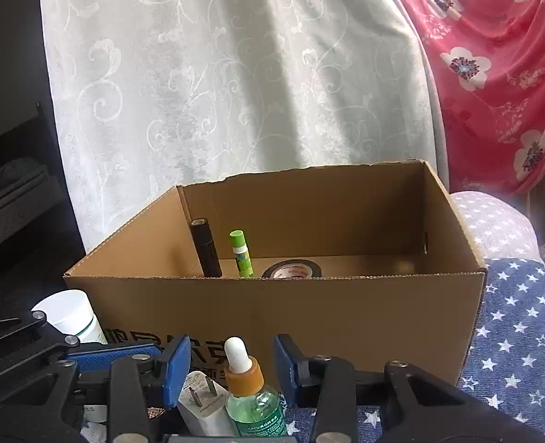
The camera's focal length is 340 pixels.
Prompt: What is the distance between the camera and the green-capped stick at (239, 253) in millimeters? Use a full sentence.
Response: The distance from the camera to the green-capped stick at (239, 253) is 368 millimetres.

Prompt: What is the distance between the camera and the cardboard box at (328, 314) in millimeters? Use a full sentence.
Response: The distance from the camera to the cardboard box at (328, 314) is 194 millimetres.

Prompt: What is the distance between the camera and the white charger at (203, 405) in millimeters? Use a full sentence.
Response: The distance from the camera to the white charger at (203, 405) is 188 millimetres.

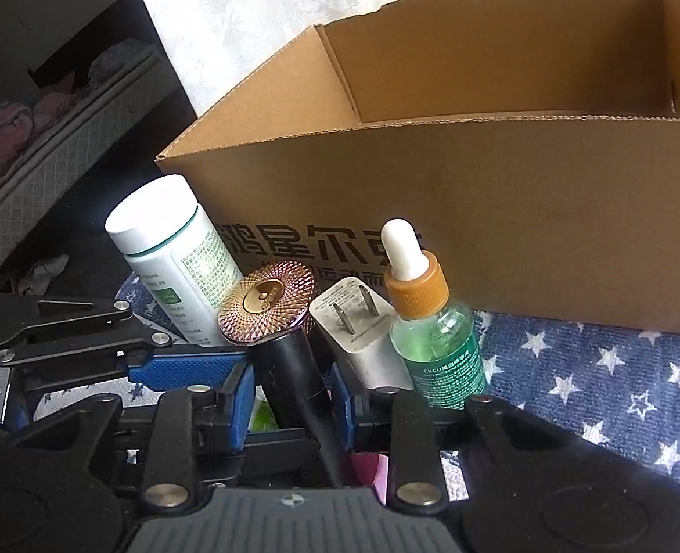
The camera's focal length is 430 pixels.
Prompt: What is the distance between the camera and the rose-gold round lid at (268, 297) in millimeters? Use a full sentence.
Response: The distance from the camera to the rose-gold round lid at (268, 297) is 216 millimetres.

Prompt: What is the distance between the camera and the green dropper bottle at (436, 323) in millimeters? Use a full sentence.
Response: The distance from the camera to the green dropper bottle at (436, 323) is 149 millimetres.

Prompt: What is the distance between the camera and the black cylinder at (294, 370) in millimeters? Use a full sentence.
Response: The distance from the camera to the black cylinder at (294, 370) is 131 millimetres.

